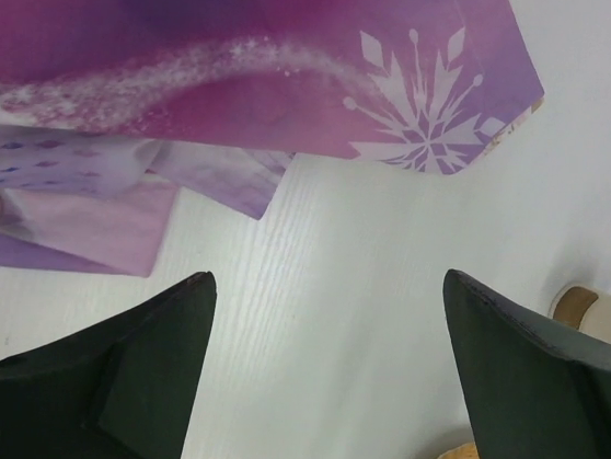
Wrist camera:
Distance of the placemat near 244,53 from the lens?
24.0 centimetres

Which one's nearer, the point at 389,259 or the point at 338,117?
the point at 338,117

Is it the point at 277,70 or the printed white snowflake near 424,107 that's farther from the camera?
the printed white snowflake near 424,107

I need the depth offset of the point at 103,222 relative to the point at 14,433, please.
21.0 centimetres

